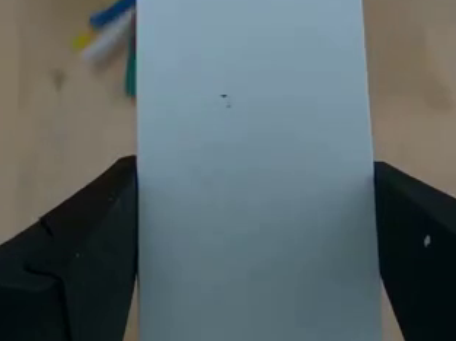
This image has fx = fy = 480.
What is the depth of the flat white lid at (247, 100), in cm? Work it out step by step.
True size ≈ 5.1 cm
Endpoints: (138, 101), (368, 99)
Size in pixels = √((368 − 138)² + (101 − 99)²) = 230 px
Distance = focal length × true size / size in pixels = 480 × 5.1 / 230 = 10.6 cm
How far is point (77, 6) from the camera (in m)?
0.202
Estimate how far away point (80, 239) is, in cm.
7.0
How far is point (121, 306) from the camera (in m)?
0.086
